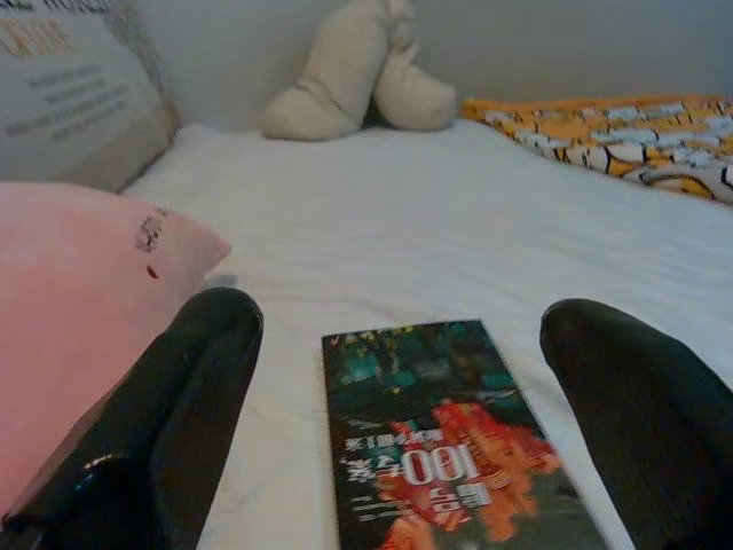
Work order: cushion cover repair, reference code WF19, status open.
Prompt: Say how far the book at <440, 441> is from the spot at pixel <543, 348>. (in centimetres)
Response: 21.7cm

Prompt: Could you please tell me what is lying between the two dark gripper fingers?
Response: A book with a dark green and orange-red cover is lying between the gripper fingers.

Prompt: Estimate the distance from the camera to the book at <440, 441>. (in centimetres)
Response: 30.3cm

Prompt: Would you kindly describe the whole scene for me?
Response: The view shows a white sheet-like surface with a book lying on it between two dark gripper fingers. A pink cushion and a pale cushion with printed words are on the left. At the back there are a beige, soft-looking stuffed object and a yellow-orange patterned fabric item.

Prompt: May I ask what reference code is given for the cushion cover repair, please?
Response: The reference code given for the cushion cover repair is WF19.

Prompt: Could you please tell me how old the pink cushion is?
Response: I'm sorry, but I can't tell the cushion's age from the photo.

